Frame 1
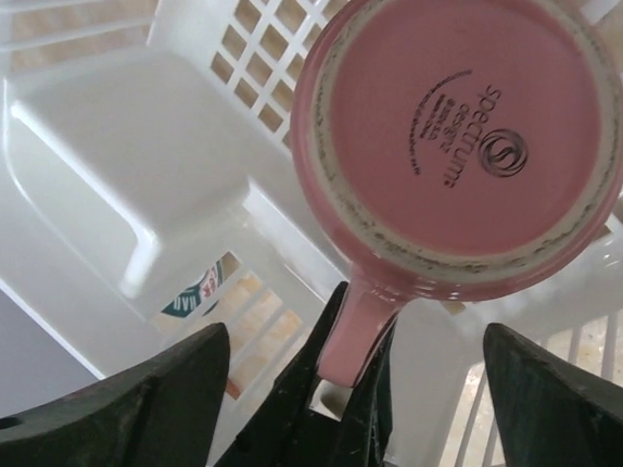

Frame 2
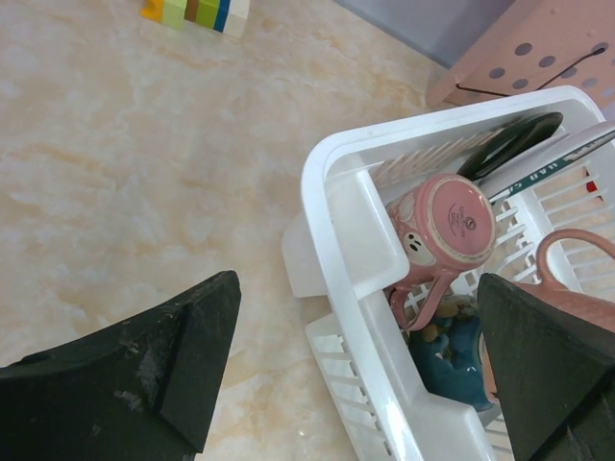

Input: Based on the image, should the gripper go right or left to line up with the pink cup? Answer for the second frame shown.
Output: Right.
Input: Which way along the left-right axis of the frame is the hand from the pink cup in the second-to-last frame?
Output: Left.
